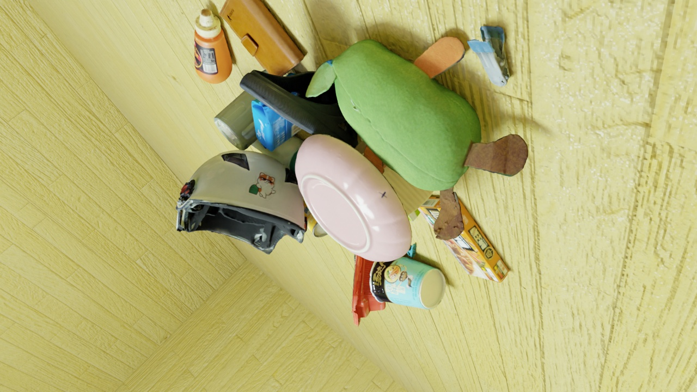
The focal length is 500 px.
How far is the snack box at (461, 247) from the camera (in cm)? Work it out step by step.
Edge pixels: (433, 195), (496, 282)
True size across the line of sight ≈ 16.0 cm
Size in pixels = √((496 - 433)² + (282 - 195)²) = 107 px
Depth = focal length · true size / size in pixels = 500 · 16.0 / 107 = 74.8 cm
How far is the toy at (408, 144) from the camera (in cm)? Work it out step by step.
Edge pixels: (316, 70), (463, 230)
True size across the line of sight ≈ 23.6 cm
Size in pixels = √((463 - 316)² + (230 - 70)²) = 217 px
Depth = focal length · true size / size in pixels = 500 · 23.6 / 217 = 54.4 cm
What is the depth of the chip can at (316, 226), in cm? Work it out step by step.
Edge pixels: (273, 152), (317, 237)
True size across the line of sight ≈ 19.2 cm
Size in pixels = √((317 - 273)² + (237 - 152)²) = 96 px
Depth = focal length · true size / size in pixels = 500 · 19.2 / 96 = 100.0 cm
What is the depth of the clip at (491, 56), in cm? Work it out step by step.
Edge pixels: (489, 25), (497, 86)
True size across the line of sight ≈ 5.4 cm
Size in pixels = √((497 - 489)² + (86 - 25)²) = 62 px
Depth = focal length · true size / size in pixels = 500 · 5.4 / 62 = 43.5 cm
